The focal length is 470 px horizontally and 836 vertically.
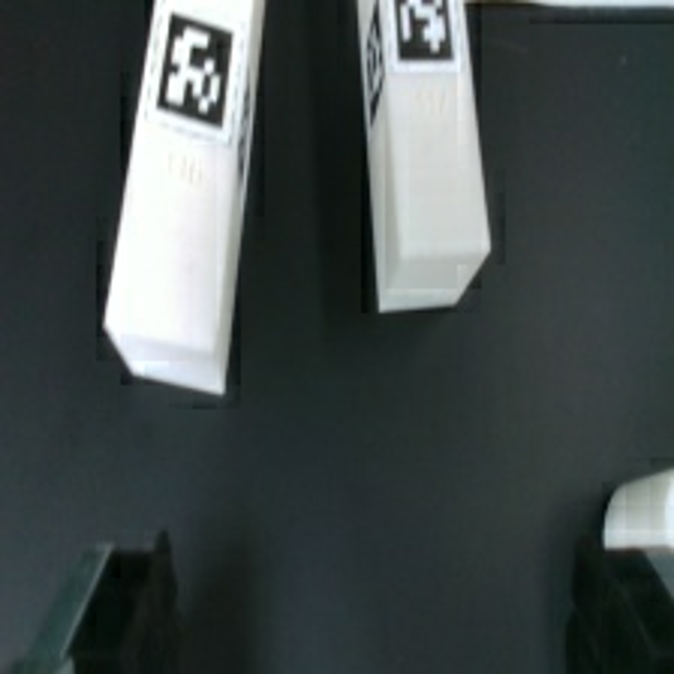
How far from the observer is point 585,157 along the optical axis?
0.20 meters

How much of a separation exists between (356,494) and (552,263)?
3.80 inches

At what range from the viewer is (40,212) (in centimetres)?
16.8

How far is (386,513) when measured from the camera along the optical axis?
0.544 ft

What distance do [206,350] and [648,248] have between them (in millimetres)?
180

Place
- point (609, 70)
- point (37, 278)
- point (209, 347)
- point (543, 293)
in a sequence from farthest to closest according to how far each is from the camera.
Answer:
point (609, 70), point (543, 293), point (37, 278), point (209, 347)

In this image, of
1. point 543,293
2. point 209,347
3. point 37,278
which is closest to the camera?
point 209,347

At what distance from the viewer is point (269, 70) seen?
19.0cm

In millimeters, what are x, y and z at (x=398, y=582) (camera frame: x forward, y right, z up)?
(162, 19, -48)

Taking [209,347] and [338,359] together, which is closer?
[209,347]

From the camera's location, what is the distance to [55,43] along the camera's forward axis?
0.18 metres

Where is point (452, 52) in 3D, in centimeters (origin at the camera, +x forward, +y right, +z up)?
(16.7, 3.9, 5.5)

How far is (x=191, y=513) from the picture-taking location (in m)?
0.16

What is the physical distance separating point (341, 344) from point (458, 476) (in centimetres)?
5.0

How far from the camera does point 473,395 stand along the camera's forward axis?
7.00 inches

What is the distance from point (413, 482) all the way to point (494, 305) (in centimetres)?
5.2

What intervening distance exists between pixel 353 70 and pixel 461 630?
0.13 metres

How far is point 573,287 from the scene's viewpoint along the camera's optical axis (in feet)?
0.63

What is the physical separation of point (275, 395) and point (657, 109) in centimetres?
18.5

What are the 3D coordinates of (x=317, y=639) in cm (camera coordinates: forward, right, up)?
(15.6, -0.8, -5.7)

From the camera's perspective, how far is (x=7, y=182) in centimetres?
16.8

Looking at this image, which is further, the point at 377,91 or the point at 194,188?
the point at 377,91

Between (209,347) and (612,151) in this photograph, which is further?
(612,151)
